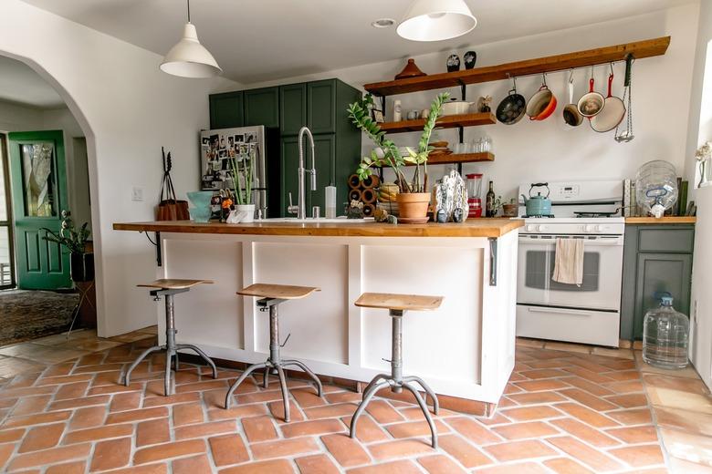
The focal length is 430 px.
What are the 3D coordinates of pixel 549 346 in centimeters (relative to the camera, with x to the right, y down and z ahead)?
(149, 85, 329)

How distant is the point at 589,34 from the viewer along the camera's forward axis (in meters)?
3.61

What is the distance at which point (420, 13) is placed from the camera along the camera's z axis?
6.22 ft

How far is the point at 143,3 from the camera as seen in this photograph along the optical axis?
3.07 metres

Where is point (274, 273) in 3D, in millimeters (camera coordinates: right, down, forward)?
(-487, 215, 2541)

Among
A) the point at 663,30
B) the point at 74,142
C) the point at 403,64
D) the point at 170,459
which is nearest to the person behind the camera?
the point at 170,459

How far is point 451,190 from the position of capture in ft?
7.64

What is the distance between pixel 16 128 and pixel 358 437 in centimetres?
676

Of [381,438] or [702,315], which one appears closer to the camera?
[381,438]

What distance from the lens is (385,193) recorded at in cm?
275

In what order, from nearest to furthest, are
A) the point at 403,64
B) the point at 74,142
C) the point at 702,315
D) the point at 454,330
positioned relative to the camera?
the point at 454,330 < the point at 702,315 < the point at 403,64 < the point at 74,142

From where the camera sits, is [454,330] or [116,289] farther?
[116,289]

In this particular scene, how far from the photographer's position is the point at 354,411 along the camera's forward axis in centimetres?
219

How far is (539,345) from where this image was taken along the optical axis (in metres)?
3.35

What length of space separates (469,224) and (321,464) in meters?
1.26

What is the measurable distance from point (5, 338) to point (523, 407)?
13.3ft

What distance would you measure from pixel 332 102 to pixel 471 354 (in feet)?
9.55

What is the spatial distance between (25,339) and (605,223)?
15.5 ft

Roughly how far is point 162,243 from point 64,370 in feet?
3.40

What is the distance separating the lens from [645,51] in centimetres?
325

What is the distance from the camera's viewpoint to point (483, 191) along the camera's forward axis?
4.09 m

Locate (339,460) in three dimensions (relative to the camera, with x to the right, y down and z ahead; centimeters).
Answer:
(-7, 92, 175)

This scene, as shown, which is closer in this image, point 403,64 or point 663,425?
point 663,425
